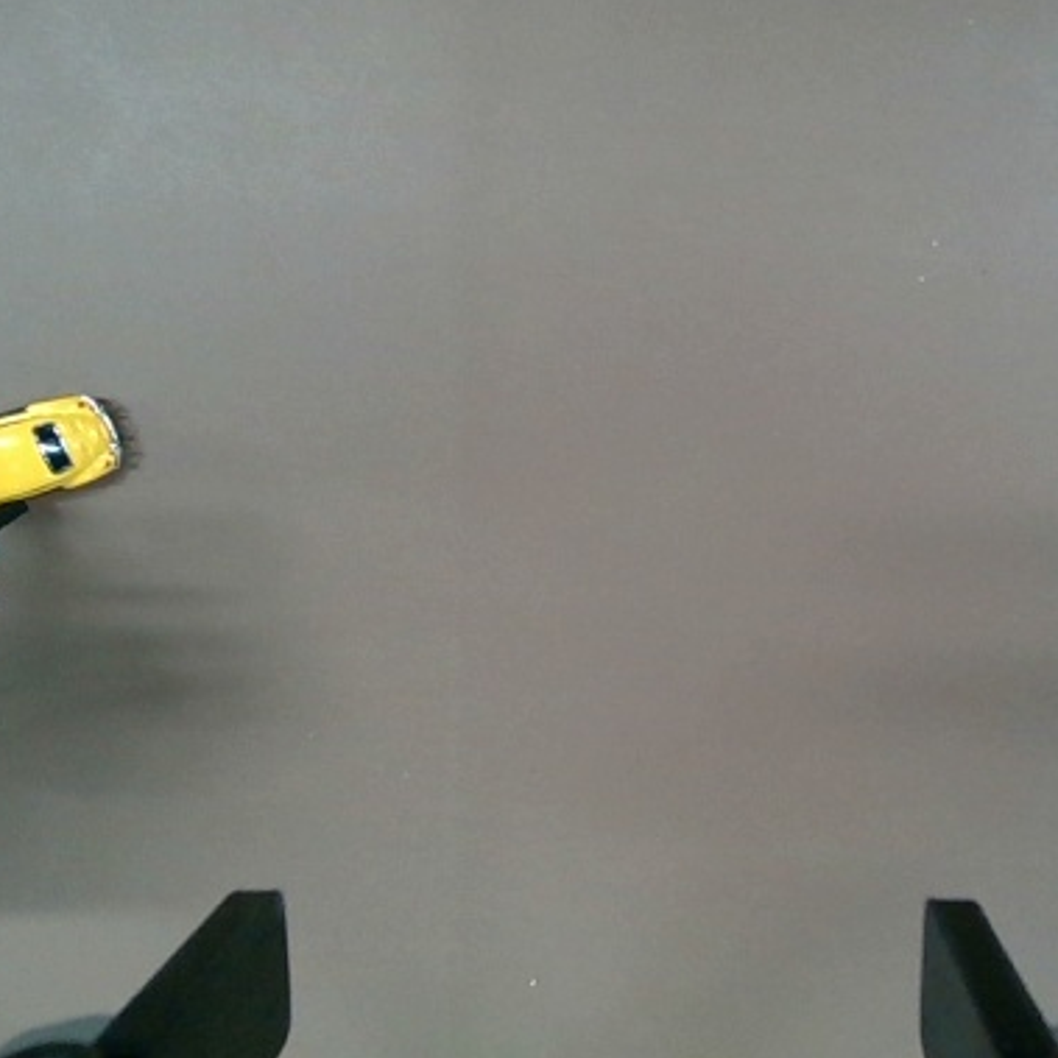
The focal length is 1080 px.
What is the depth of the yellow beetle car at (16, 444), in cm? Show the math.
Actual size ≈ 4.2 cm
Endpoints: (7, 414), (31, 494)
Size in pixels = √((31 − 7)² + (494 − 414)²) = 84 px
Distance from the camera = focal length × actual size / size in pixels = 1080 × 4.2 / 84 = 54.0 cm
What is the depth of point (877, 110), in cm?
55.3
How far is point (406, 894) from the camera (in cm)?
64.7
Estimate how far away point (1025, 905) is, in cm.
66.4
